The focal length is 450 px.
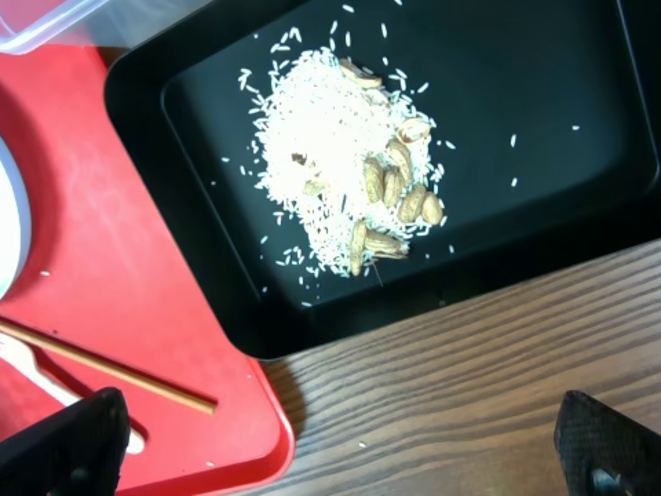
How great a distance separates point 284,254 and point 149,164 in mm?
96

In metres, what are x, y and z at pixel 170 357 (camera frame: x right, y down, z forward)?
(-0.119, 0.082, 0.335)

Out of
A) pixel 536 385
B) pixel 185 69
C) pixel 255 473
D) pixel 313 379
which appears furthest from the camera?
pixel 255 473

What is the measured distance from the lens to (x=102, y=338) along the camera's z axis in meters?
0.341

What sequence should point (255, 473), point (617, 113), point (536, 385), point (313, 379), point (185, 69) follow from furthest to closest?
point (255, 473)
point (313, 379)
point (536, 385)
point (185, 69)
point (617, 113)

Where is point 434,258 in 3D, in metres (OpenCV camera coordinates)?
(0.064, 0.006, 0.272)

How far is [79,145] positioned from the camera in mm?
294

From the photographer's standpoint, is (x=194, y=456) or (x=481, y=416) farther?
(x=194, y=456)

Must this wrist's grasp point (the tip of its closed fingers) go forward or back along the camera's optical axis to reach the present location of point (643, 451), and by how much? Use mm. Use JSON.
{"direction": "back", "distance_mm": 27}

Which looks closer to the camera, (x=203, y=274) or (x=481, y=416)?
(x=203, y=274)

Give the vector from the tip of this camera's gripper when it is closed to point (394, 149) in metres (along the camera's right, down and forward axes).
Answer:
(0.034, -0.090, 0.154)

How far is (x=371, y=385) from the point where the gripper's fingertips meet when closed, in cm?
22.8

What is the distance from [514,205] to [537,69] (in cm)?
7.4

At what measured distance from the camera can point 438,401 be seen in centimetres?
30.7

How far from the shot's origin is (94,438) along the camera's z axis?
0.084 metres

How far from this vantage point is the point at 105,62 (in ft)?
0.876

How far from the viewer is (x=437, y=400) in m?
0.307

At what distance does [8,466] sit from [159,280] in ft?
0.864

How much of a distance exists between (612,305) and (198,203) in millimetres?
260

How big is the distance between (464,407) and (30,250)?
0.329m

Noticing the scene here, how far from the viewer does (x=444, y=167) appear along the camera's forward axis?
0.254 meters

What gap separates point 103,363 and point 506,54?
34.7 cm

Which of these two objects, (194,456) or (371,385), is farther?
(194,456)

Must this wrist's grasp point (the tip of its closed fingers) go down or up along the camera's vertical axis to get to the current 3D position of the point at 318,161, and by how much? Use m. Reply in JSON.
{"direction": "up", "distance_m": 0.085}

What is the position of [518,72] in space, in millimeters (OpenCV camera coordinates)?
(99, -93, 232)

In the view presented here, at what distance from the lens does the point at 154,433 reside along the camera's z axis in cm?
36.3

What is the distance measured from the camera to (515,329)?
281 millimetres
